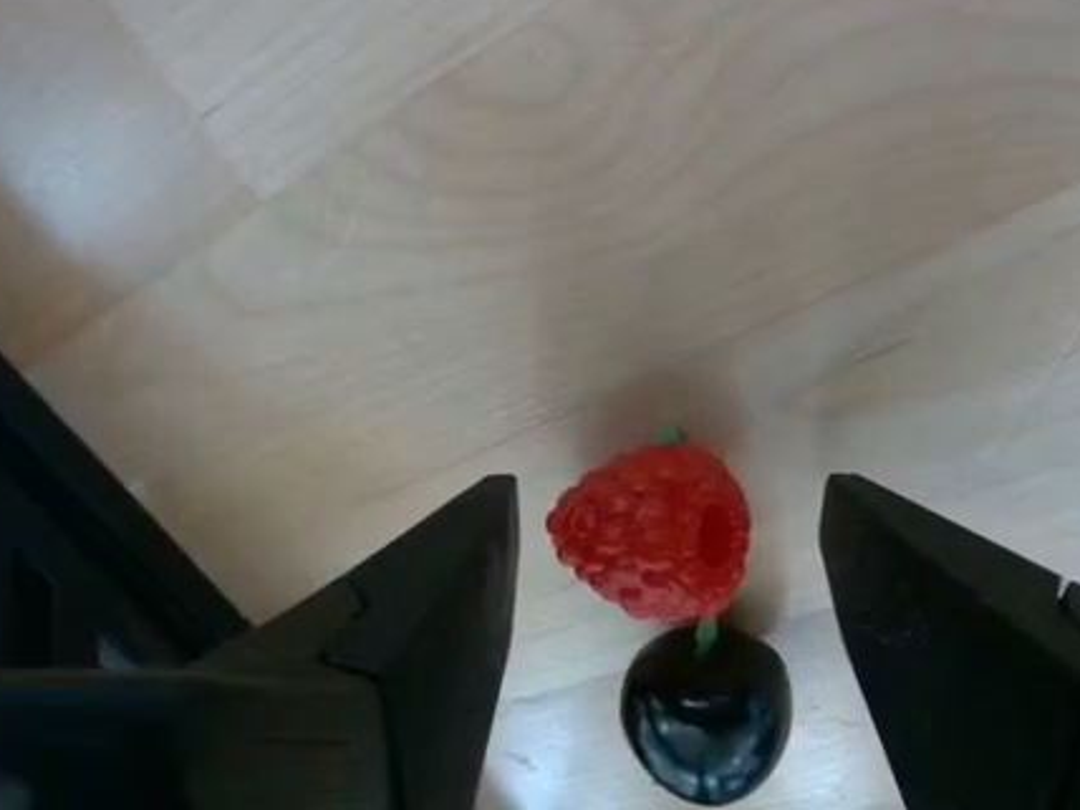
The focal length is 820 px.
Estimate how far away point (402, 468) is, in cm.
12.8
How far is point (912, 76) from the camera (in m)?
0.09
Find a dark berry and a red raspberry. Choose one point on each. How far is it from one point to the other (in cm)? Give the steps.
Dark berry: at (707, 710), depth ≈ 11.7 cm
Red raspberry: at (649, 528), depth ≈ 10.3 cm
Difference in the image plane ≈ 3.0 cm
Depth difference = 11.7 - 10.3 = 1.4 cm
Distance = √(difference in the image plane² + depth difference²) = √(3.0² + 1.4²) = 3.3 cm
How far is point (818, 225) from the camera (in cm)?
10.0
